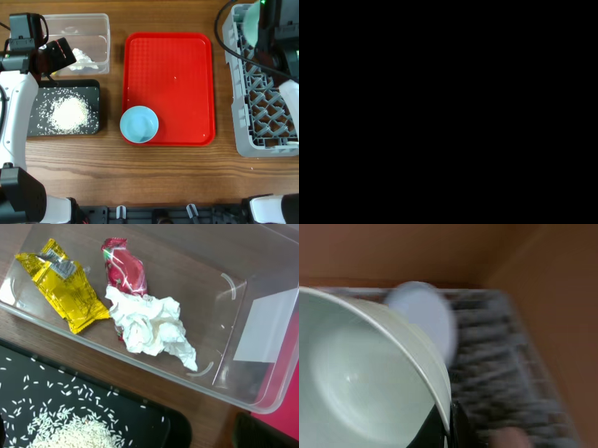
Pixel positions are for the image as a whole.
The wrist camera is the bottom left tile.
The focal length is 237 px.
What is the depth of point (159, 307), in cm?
23.9
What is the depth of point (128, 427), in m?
0.280
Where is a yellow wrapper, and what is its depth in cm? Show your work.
Location: (62, 285)
Edges: (41, 252), (92, 323)
Span in pixels = √((92 − 41)² + (323 − 252)²) = 87 px
Real span ≈ 9.3 cm
Distance = focal length × real span ÷ span in pixels = 237 × 9.3 ÷ 87 = 25.3 cm
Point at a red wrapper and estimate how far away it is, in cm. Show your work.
Location: (124, 266)
Edges: (107, 271), (141, 263)
Span in pixels = √((141 − 107)² + (271 − 263)²) = 35 px
Real span ≈ 4.0 cm
Distance = focal length × real span ÷ span in pixels = 237 × 4.0 ÷ 35 = 27.1 cm
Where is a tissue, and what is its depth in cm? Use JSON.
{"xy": [153, 328], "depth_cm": 24.9}
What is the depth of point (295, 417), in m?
0.307
